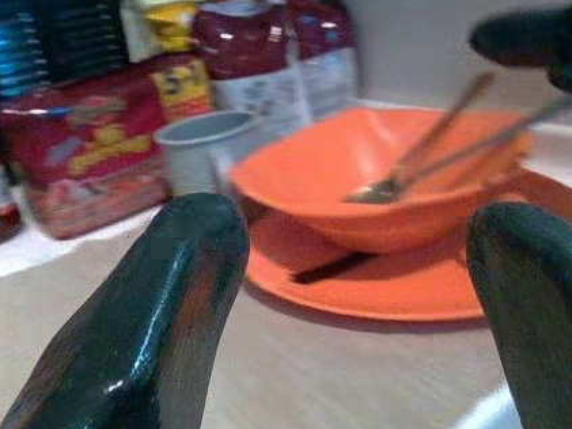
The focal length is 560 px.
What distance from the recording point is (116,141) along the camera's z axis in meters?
0.484

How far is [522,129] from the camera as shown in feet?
1.136

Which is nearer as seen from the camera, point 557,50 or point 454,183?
point 557,50

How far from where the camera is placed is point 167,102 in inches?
19.77

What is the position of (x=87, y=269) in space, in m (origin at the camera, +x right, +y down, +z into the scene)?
(-0.149, 0.041, 0.428)

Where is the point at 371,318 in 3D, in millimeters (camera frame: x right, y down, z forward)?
(47, 57, 308)

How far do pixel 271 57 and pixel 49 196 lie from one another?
0.775 ft

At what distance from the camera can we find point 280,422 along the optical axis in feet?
0.826

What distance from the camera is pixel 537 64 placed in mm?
275

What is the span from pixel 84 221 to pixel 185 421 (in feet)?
1.449

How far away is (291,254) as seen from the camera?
0.371 m

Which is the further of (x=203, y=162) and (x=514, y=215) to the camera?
(x=203, y=162)

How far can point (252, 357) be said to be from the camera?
297mm

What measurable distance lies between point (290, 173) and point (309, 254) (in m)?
0.068

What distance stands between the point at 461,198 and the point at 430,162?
11.2cm

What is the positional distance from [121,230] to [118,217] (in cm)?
1.9

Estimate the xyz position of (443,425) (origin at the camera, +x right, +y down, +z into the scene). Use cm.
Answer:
(6.6, 8.8, 23.5)

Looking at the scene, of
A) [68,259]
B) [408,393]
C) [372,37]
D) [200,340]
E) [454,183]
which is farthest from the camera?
[372,37]

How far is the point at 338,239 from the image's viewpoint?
34.1 cm

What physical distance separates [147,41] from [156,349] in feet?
2.002

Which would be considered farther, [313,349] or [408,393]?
[313,349]

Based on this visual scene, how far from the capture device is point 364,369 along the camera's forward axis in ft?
0.896

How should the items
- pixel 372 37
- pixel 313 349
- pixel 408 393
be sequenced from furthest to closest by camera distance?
pixel 372 37, pixel 313 349, pixel 408 393
